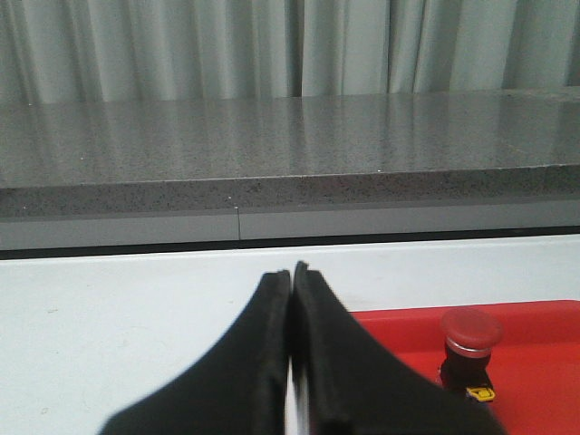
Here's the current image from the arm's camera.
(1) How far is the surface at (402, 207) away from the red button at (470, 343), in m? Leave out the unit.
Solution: 0.298
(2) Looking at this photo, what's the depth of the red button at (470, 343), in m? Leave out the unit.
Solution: 0.282
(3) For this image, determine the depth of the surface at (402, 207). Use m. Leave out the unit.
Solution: 0.568
